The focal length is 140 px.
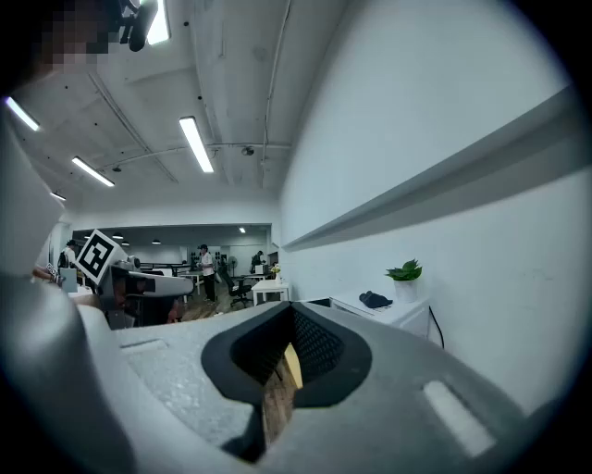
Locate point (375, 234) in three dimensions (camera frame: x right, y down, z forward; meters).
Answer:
(0.503, -0.001, 0.792)

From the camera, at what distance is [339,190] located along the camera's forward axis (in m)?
0.881

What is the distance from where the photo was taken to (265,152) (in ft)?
7.200

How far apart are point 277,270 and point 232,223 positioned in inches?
66.92

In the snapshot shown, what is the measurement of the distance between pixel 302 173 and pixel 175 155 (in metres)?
2.596

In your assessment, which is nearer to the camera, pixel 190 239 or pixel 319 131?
pixel 319 131

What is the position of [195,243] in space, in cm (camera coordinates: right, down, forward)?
(-342.4, 31.8, 431.9)

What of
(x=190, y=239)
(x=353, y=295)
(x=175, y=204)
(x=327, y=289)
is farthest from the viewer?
(x=190, y=239)

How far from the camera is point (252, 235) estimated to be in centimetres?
480.8

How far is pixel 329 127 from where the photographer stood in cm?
91.0

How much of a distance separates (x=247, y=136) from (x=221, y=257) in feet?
12.813

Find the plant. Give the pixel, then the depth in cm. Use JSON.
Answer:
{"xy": [405, 272], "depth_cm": 46.9}

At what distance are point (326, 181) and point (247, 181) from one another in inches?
111.82

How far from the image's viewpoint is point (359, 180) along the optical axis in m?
0.691

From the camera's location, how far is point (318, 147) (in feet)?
3.728

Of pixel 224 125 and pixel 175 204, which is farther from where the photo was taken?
pixel 175 204

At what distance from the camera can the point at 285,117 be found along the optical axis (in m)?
1.571

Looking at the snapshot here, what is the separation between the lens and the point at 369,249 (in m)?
0.847
